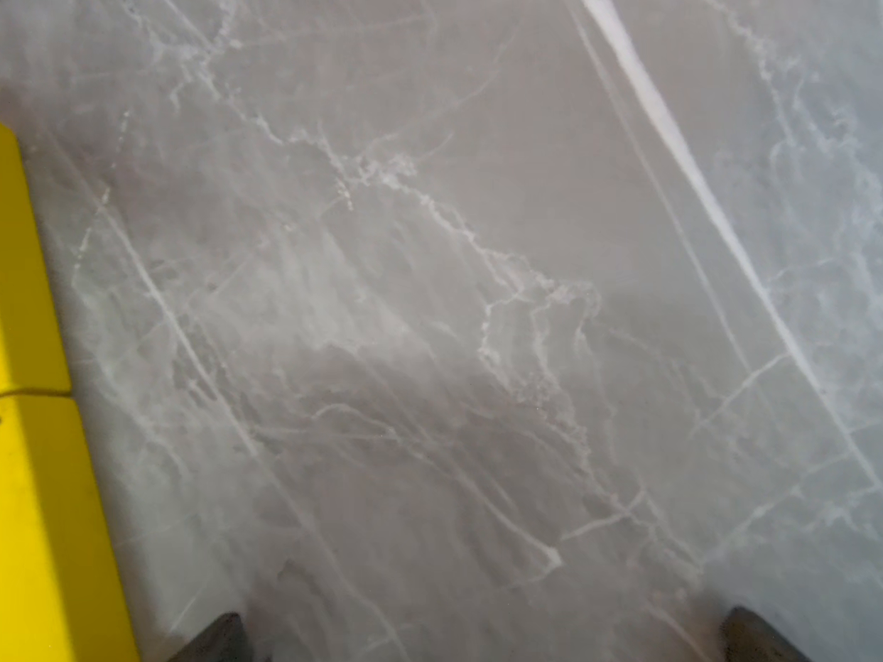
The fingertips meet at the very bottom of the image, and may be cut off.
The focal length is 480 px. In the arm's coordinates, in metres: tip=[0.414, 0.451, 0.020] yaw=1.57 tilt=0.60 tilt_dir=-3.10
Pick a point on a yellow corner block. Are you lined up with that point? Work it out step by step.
Yellow corner block: at (16, 648)
Spot straight below the gripper: (491, 630)
Gap right in the picture ≈ -0.086 m
Gap up in the picture ≈ 0.002 m
Picture right, in the arm's axes = (cos(yaw), sin(yaw)) = (cos(1.57), sin(1.57)) = (0.001, 1.000)
Picture up, in the arm's axes = (-sin(yaw), cos(yaw)) = (-1.000, 0.001)
Move = gap right × picture right + gap up × picture up = -0.086 × (0.001, 1.000) + 0.002 × (-1.000, 0.001) = (-0.002, -0.086) m
New position = tip + move = (0.414, 0.451) + (-0.002, -0.086) = (0.412, 0.365) m
Distance to move = √((-0.002)² + (-0.086)²) = 0.086 m
Lined up (within 0.02 m)? 0.086 ≥ 0.02, so no
